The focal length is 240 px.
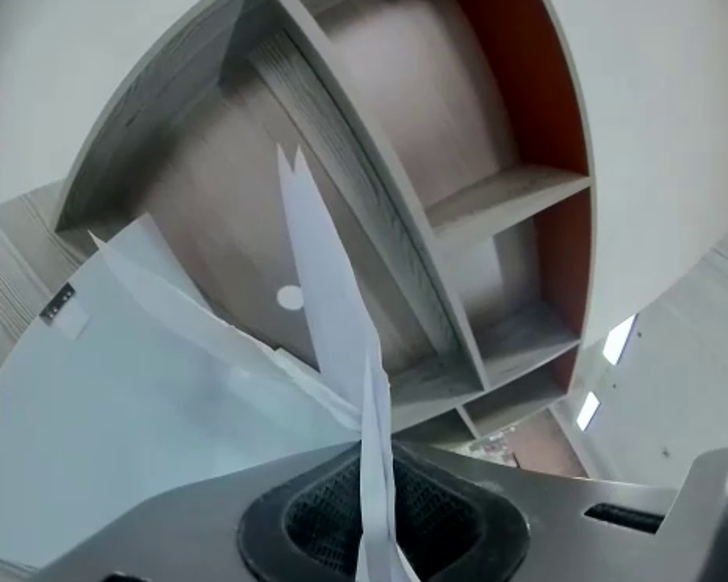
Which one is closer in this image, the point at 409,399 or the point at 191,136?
the point at 191,136

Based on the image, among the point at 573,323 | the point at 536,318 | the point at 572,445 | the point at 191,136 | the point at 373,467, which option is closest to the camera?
the point at 373,467

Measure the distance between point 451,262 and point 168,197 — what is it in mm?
448

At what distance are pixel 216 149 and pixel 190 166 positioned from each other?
0.148 ft

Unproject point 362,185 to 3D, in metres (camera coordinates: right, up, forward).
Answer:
(-0.002, 0.140, 0.306)

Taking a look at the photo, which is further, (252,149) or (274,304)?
(274,304)

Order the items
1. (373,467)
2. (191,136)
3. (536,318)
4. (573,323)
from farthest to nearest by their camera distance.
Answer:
(536,318)
(573,323)
(191,136)
(373,467)

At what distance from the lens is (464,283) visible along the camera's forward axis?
416 millimetres

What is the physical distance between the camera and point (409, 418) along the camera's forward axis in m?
0.424

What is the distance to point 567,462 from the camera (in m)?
2.920

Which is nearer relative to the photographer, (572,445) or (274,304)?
(274,304)

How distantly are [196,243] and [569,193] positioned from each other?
0.490 meters

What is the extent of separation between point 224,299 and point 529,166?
51.6cm

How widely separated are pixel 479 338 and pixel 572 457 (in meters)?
5.390

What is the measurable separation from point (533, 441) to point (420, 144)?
5.647 m

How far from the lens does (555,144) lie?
0.225m

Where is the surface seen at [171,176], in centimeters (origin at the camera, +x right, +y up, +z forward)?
(-26.3, 16.8, 26.7)

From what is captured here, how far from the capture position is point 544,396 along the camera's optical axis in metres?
0.502

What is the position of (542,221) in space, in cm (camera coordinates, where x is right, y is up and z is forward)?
(29.4, 12.5, 33.9)

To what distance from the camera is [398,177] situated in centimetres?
19.8

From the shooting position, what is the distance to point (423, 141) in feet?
0.963

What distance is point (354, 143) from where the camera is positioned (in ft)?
0.897

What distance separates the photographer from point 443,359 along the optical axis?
0.488 m
